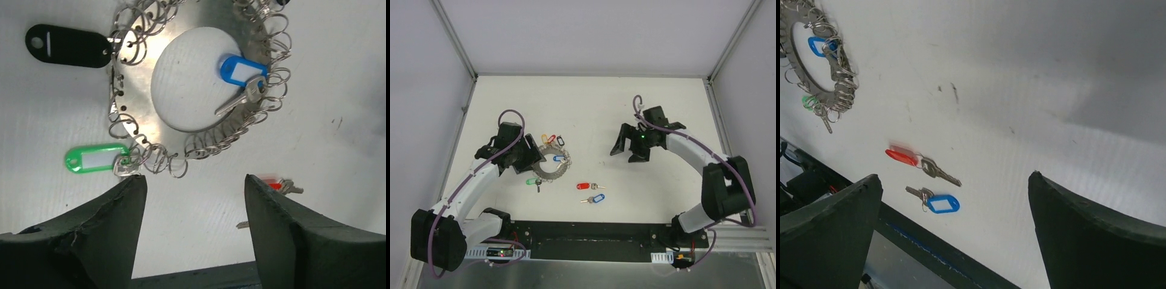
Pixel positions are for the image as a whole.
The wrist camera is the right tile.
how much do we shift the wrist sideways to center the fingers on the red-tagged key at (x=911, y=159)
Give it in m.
0.051 metres left, approximately.
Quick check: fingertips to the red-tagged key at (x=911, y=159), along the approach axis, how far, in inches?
Estimated 3.9 inches.
